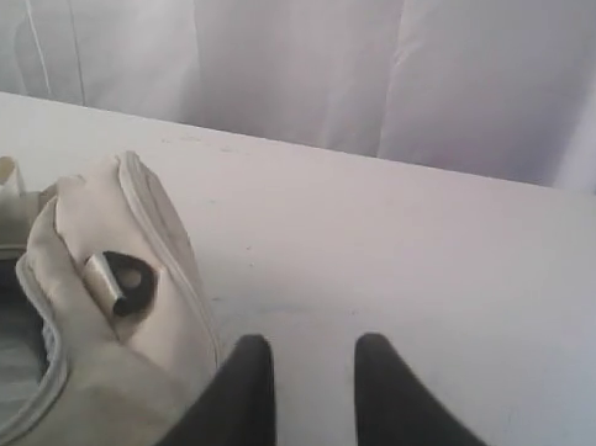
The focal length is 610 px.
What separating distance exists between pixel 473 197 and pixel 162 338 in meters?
0.477

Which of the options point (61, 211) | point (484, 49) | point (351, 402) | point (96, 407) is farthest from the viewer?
point (484, 49)

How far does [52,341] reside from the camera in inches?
10.98

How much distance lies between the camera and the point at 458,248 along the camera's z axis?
0.626 meters

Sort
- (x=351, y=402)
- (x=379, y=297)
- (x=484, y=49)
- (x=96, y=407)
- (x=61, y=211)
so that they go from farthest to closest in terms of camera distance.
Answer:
(x=484, y=49)
(x=379, y=297)
(x=351, y=402)
(x=61, y=211)
(x=96, y=407)

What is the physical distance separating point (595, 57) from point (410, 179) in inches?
9.60

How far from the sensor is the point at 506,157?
0.786 m

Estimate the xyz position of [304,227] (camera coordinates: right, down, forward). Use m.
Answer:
(0.006, 0.004, 0.630)

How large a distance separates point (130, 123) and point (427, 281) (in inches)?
15.98

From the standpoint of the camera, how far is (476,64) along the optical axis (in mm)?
706

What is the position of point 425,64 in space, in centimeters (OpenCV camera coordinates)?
(14.9, -18.6, 71.3)

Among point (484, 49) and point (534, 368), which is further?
point (484, 49)

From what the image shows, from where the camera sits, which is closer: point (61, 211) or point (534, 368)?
point (61, 211)

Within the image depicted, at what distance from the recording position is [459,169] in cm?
80.9

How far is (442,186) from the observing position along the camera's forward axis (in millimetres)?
701

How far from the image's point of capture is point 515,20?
0.667 metres

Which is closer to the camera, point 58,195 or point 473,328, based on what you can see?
point 58,195

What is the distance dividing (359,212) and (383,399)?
56.8 cm

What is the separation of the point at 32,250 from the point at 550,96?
60.5 centimetres

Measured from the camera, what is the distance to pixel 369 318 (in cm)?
54.7

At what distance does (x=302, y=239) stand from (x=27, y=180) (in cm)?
29.8

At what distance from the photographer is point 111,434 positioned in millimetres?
266

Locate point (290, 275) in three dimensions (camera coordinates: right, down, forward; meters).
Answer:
(-0.007, 0.050, 0.577)
